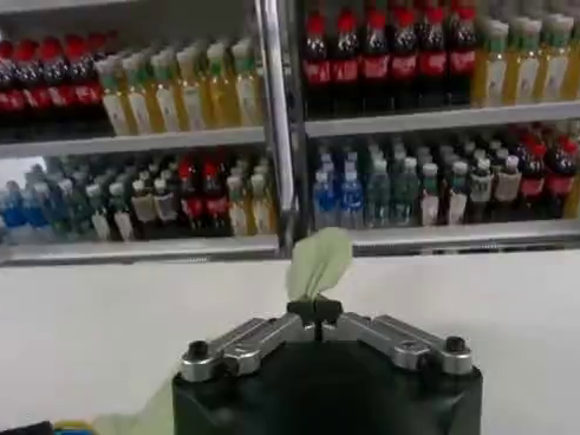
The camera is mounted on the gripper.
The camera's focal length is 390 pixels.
The camera is separated from the spot at pixel (317,65) by 0.979 m.
The straight-line distance between the spot at pixel (574,34) and the spot at pixel (144,417) is 1.173 m.
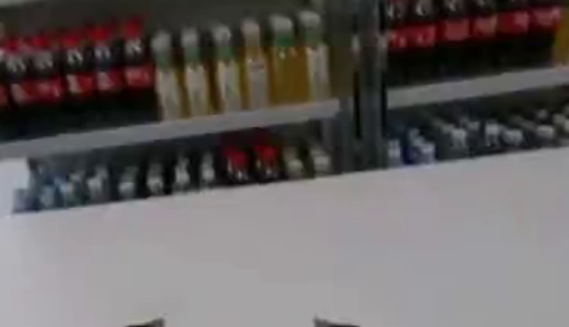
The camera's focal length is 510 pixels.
The camera is separated from the spot at pixel (162,101) by 1.242 m.
The straight-line distance between the spot at pixel (162,101) and the spot at pixel (472,132) is 0.803 m.
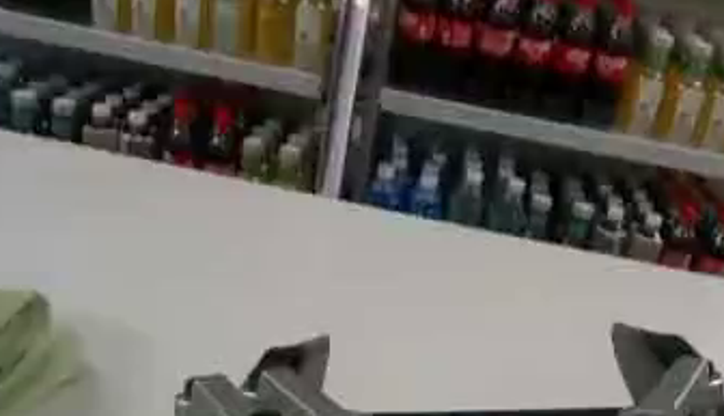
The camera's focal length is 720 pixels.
The camera is separated from the spot at pixel (169,199) by 0.575 m.
The straight-line distance between the spot at pixel (169,199) and the spot at pixel (701,123) is 1.039 m.
